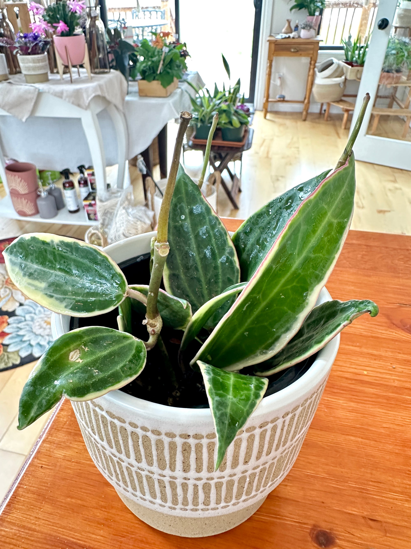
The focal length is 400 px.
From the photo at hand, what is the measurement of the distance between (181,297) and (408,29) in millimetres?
2839

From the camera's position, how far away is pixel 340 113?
382 cm

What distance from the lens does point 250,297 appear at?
203 mm

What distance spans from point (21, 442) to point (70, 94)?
3.64 ft

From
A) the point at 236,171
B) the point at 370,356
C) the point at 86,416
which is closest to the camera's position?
the point at 86,416

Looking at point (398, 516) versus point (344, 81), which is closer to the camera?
point (398, 516)

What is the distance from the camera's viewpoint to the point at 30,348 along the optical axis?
125 cm

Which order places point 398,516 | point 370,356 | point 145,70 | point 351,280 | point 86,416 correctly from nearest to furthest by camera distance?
point 86,416
point 398,516
point 370,356
point 351,280
point 145,70

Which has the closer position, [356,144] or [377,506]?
[377,506]

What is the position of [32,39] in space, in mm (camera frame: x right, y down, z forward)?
(-630, -855, 1474)

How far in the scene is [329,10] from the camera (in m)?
3.60

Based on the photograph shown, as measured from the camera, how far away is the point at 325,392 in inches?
16.6

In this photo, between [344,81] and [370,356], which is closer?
[370,356]

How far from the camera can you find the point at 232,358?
228mm

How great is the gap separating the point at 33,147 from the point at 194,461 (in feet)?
7.18

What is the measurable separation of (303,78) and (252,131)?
6.96 feet

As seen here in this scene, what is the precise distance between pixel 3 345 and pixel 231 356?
4.05 feet

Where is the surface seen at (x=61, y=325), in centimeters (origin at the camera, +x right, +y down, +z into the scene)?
(-9, 3, 25)

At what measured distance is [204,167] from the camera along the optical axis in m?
0.26

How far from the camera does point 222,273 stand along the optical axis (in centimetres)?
27

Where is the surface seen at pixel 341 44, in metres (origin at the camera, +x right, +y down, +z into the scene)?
(1.25, -2.12, 3.73)

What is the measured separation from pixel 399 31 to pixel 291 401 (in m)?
2.91

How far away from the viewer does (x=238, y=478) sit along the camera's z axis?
245 mm
